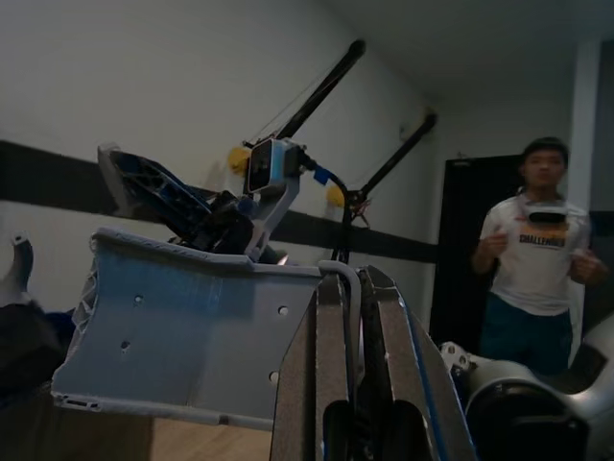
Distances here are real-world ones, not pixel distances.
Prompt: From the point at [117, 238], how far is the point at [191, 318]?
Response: 3.8 cm

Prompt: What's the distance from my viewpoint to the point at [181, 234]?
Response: 26.0 cm

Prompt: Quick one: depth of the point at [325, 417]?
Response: 6.2 cm

